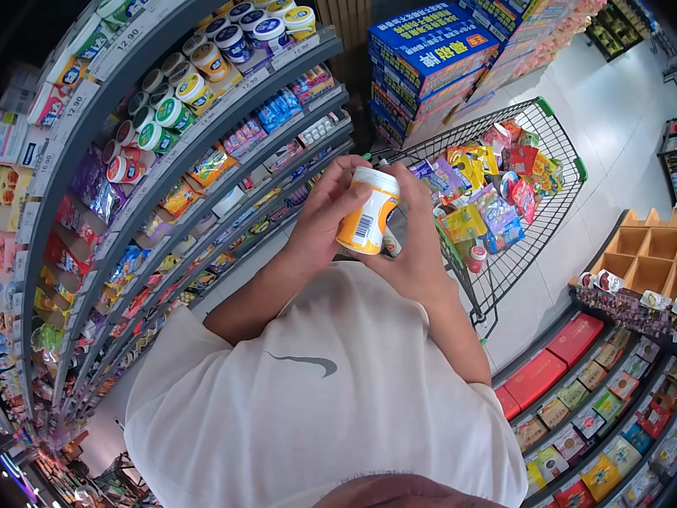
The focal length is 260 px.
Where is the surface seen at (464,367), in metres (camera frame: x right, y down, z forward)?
(0.181, 0.161, 0.318)

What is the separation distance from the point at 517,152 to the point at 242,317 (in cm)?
98.0

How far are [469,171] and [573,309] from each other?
135.4 centimetres

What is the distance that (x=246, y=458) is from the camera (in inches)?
5.11

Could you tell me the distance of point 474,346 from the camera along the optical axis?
32.8 cm

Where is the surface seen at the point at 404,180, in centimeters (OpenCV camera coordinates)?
(6.3, -7.0, 23.6)

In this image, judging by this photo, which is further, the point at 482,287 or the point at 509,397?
the point at 509,397

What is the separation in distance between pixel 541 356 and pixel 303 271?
1562 mm

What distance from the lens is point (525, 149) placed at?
0.69 meters

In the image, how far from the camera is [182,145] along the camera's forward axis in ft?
1.29

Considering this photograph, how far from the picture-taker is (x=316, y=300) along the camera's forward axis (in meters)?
0.37

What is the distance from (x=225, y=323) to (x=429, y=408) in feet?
0.93

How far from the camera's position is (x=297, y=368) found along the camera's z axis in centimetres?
21.4

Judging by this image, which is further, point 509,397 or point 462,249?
point 509,397

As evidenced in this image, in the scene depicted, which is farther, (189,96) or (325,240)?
(189,96)

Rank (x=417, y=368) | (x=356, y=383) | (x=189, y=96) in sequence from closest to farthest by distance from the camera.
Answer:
(x=356, y=383), (x=417, y=368), (x=189, y=96)

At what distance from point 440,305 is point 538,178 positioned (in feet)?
2.65

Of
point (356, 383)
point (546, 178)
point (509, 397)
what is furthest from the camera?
point (509, 397)

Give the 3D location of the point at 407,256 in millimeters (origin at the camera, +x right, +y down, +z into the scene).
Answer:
(72, 3, 265)

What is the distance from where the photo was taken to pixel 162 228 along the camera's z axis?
2.084 feet

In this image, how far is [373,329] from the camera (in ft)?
0.95

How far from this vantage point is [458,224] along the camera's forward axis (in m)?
0.76

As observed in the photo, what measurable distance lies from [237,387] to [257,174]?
2.606 ft
